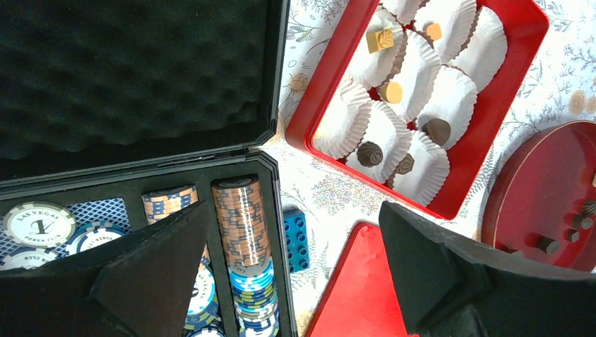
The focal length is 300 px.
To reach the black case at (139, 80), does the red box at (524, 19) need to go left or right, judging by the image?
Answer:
left
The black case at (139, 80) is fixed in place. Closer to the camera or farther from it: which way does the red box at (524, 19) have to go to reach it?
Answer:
closer
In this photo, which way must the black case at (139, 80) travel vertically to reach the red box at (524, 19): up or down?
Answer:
up
